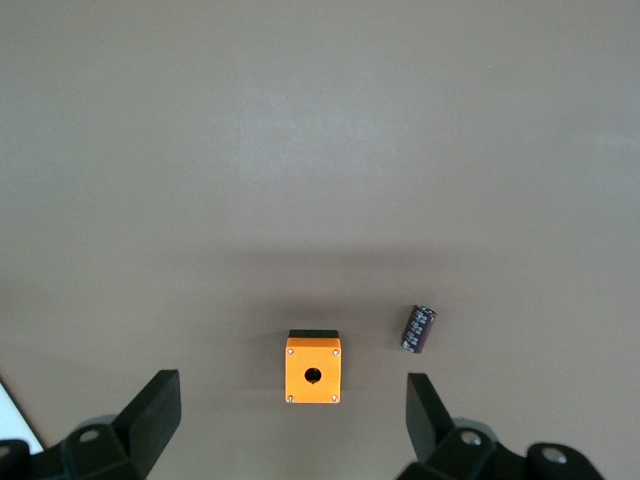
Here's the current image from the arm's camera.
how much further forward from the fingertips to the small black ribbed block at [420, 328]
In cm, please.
About 36.0 cm.
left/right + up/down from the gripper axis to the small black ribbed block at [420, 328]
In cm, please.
Right by 15.0 cm, then down by 10.3 cm.
